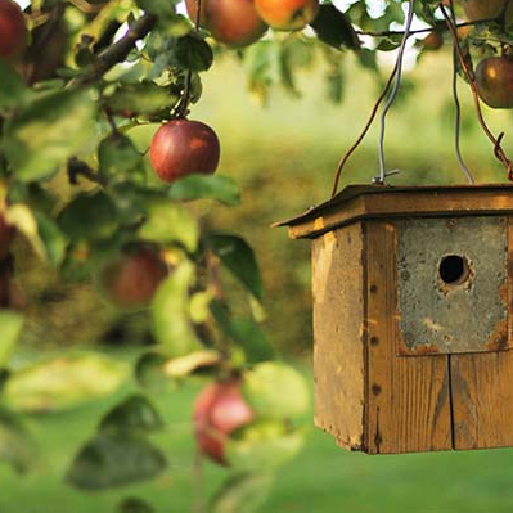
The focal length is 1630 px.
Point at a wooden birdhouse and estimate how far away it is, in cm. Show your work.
Position in the image: (427, 314)
Endpoints: (414, 450), (440, 188)
Size in pixels = √((440 - 414)² + (450 - 188)²) = 263 px
True size ≈ 23.7 cm
Distance = focal length × true size / size in pixels = 1630 × 23.7 / 263 = 146.9 cm
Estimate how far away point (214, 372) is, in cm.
103.1
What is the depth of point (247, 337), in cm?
103.9
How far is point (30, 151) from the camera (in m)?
1.000
